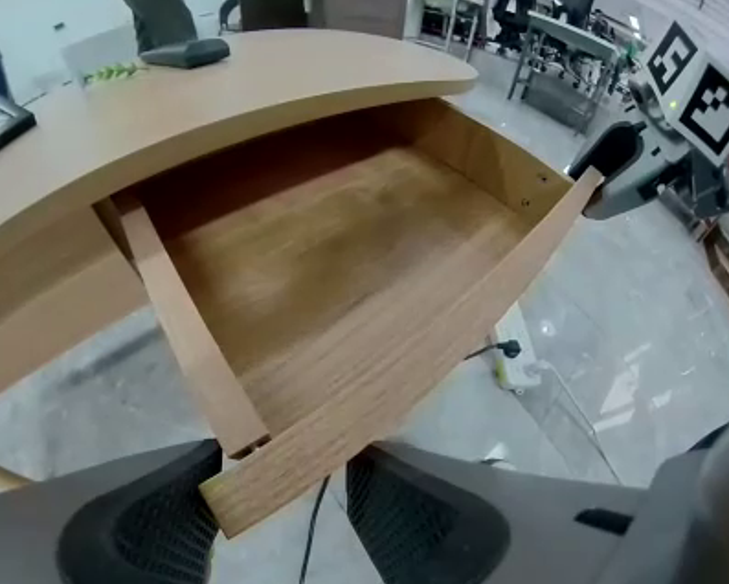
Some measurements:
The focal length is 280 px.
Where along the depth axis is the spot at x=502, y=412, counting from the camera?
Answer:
530 mm
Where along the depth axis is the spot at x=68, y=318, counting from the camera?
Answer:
127 mm
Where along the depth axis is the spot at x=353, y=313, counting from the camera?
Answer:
151 mm
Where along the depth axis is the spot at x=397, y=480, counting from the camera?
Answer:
68 mm
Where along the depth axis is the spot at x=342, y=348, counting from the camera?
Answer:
140 mm
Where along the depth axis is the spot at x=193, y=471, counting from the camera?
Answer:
58 mm
